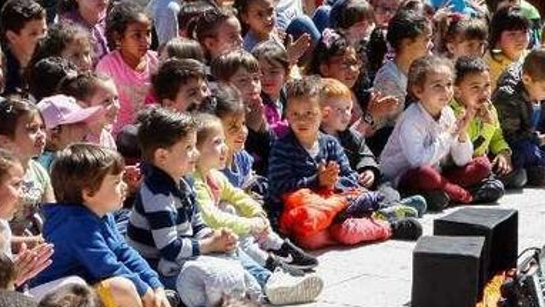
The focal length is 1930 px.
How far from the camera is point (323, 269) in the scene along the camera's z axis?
7.88 meters

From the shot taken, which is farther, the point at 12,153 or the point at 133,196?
the point at 133,196

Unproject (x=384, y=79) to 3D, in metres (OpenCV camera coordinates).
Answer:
(0.55, -0.37, 9.53)

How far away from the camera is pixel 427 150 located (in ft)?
29.2

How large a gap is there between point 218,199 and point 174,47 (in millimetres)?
1041

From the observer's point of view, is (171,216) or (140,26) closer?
(171,216)

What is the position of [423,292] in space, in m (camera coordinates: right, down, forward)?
(0.54, 0.50, 6.92)

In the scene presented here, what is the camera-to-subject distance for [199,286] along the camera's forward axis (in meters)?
7.13

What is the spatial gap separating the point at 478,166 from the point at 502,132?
485 mm

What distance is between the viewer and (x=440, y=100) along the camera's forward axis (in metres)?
8.87

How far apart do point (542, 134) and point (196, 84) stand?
225 centimetres

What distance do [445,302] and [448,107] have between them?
2.31 meters

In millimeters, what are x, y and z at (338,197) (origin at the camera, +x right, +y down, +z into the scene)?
(283, 188, 8213)

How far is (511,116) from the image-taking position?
31.4 ft

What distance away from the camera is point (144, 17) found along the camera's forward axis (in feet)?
29.3

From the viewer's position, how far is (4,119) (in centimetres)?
718

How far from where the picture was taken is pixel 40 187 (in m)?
7.27

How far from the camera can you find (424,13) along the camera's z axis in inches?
382

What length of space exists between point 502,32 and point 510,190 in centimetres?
104

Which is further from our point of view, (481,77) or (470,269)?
(481,77)

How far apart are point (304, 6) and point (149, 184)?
191 inches

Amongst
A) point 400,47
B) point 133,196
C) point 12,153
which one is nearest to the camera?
point 12,153

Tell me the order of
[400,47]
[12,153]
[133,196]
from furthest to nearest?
[400,47] > [133,196] > [12,153]
